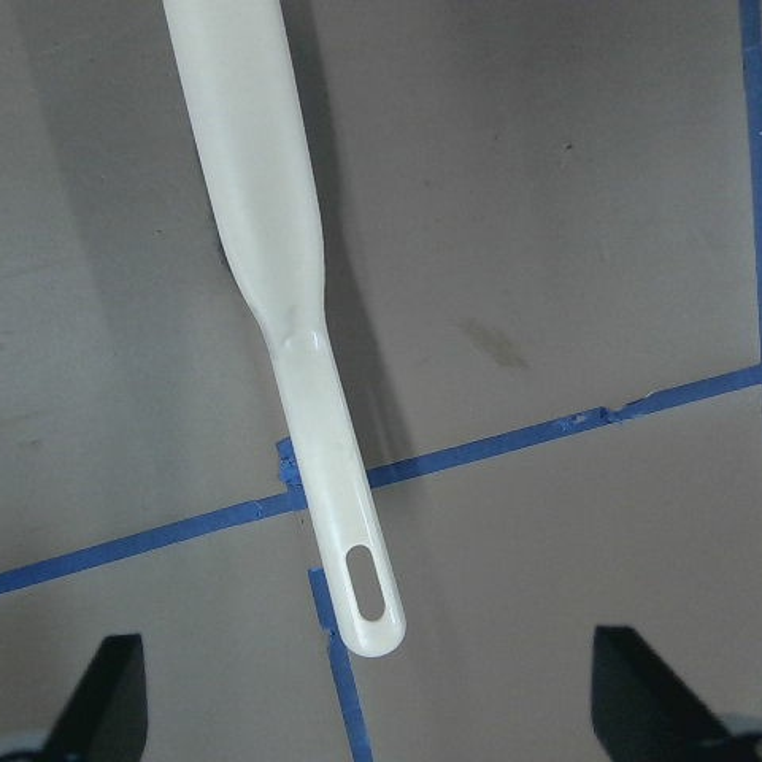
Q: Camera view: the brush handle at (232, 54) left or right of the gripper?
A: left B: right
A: A
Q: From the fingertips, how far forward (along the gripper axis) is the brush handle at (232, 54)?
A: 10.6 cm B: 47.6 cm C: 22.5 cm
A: A
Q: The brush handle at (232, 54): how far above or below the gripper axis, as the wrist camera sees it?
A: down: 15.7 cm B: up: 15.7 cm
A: B
